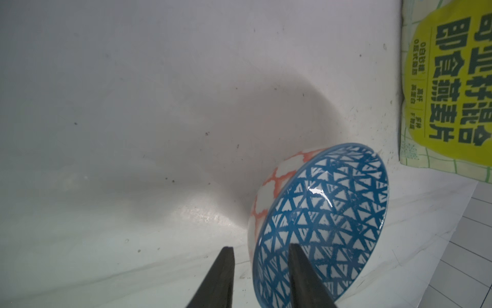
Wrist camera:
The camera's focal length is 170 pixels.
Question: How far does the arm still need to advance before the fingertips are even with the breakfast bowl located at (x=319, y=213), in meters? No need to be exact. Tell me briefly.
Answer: 0.06 m along the approach axis.

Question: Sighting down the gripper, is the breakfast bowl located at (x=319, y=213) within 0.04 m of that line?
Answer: no

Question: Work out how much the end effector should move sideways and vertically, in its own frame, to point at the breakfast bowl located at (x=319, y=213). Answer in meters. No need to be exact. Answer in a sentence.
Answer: Move the gripper 0.06 m right and 0.03 m down.

